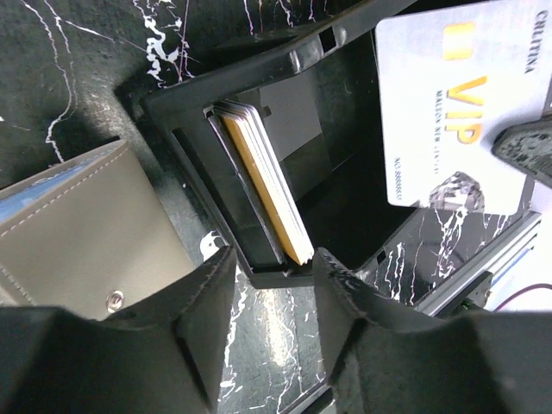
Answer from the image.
What forward advance puts the fingertips level with the card at (464, 71) (m)?
0.030 m.
In the left-right direction, how far is the card at (464, 71) from the fingers (m)?
0.066 m to the right.
